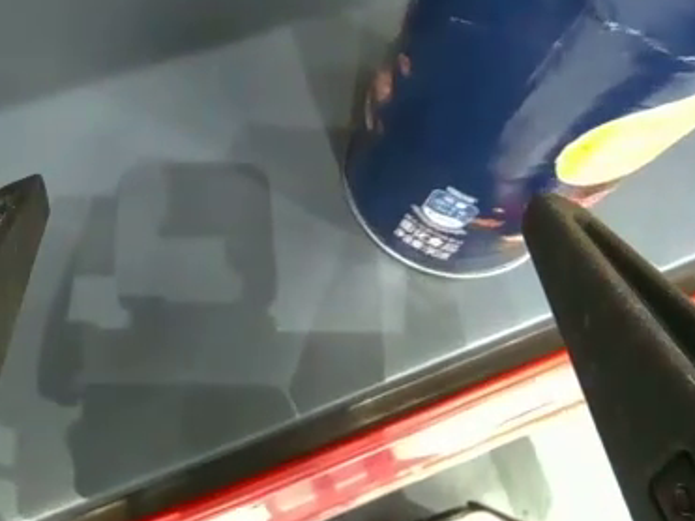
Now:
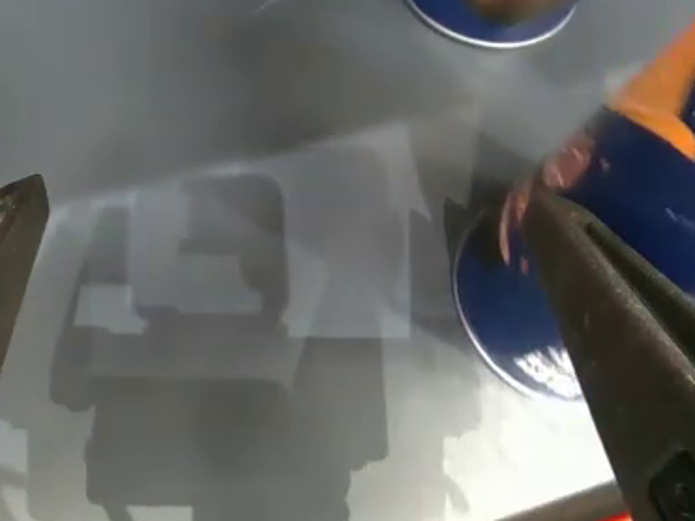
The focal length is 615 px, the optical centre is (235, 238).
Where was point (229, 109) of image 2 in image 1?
[126, 24]
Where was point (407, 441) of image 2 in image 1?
[307, 323]
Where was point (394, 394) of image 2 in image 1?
[294, 281]
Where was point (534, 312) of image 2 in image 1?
[407, 177]
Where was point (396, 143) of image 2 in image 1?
[292, 47]
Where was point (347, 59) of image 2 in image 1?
out of view
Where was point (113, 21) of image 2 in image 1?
out of view
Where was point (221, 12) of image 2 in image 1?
out of view
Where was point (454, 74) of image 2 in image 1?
out of view
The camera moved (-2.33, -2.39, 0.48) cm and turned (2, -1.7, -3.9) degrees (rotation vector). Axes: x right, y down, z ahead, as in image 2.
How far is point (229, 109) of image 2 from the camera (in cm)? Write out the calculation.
In image 1: (126, 24)
Lens distortion: small
Without the rotation = (126, 24) rotated by (-2, 1.7, 3.9) degrees = (160, 43)
Shift in x = 160 - 229 = -69 px
Pixels from centre = 160 - 235 = -75 px
Depth = (focal length * move right - pixels from centre * move ahead) / shift = (615 * (-2.33) - (-75) * 0.48) / (-69) = (-1432.95 - (-36)) / (-69) = -1396.95 / (-69) = 20.2 cm
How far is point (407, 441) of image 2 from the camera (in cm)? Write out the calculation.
In image 1: (307, 323)
Lens distortion: small
Without the rotation = (307, 323) rotated by (-2, 1.7, 3.9) degrees = (319, 351)
Shift in y = 351 - 441 = -90 px
Pixels from centre = 351 - 238 = 113 px
Depth = (focal length * move down - pixels from centre * move ahead) / shift = (615 * (-2.39) - 113 * 0.48) / (-90) = (-1469.85 - 54.24) / (-90) = -1524.09 / (-90) = 16.9 cm
